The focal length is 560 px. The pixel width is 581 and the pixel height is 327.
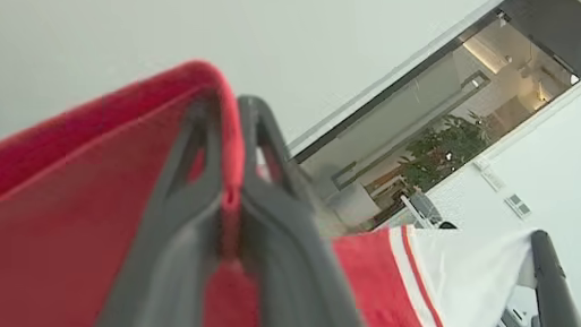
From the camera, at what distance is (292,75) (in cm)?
117.1

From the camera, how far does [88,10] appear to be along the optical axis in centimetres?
77.2

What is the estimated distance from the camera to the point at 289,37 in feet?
3.517

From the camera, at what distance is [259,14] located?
0.980 meters

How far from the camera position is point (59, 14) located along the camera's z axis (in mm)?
749

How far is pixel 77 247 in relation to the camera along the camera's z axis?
13.1cm

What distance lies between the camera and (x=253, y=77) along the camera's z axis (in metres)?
1.103

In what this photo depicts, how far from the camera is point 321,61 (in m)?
1.189
